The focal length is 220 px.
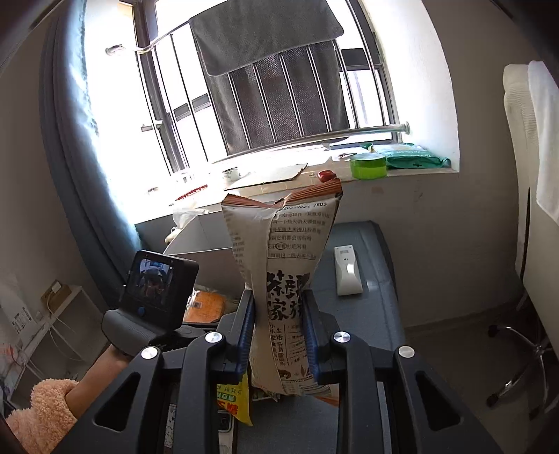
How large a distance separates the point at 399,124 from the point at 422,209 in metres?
0.51

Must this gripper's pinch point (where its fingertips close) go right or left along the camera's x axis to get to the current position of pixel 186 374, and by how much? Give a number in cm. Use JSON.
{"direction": "left", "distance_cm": 3.0}

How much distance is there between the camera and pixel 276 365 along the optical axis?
0.387 ft

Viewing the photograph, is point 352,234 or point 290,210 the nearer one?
point 290,210

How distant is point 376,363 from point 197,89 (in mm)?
1202

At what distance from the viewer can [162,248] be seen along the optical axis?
0.79 meters

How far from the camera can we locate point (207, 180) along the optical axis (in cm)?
105.5

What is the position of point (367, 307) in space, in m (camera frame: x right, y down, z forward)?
(0.152, 0.109, 0.322)

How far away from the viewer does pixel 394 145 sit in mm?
691

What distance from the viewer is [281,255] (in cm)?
9.9

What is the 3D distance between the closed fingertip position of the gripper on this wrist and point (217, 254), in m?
0.27

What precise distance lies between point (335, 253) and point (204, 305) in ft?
0.94

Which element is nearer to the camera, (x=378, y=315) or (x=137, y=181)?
(x=378, y=315)

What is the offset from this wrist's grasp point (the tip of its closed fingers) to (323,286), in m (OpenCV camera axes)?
(0.090, 0.048, 0.266)

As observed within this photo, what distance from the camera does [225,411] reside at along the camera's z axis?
211mm

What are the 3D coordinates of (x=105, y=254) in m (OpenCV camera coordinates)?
(-0.684, 0.051, 0.665)

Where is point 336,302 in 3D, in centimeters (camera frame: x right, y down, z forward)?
(10.5, 10.5, 35.2)

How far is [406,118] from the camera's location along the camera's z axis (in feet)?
2.30

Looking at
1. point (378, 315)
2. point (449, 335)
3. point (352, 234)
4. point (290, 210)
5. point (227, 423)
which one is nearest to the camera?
point (290, 210)

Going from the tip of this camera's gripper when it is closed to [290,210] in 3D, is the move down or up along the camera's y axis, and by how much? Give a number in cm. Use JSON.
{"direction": "up", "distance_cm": 5.0}

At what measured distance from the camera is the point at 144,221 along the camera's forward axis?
2.435 ft

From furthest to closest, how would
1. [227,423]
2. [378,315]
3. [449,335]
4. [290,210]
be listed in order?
1. [449,335]
2. [378,315]
3. [227,423]
4. [290,210]

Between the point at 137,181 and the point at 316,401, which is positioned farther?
the point at 137,181

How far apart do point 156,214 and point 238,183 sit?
357mm

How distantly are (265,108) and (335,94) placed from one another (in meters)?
0.32

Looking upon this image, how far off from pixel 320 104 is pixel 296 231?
0.93m

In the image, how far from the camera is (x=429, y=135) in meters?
0.55
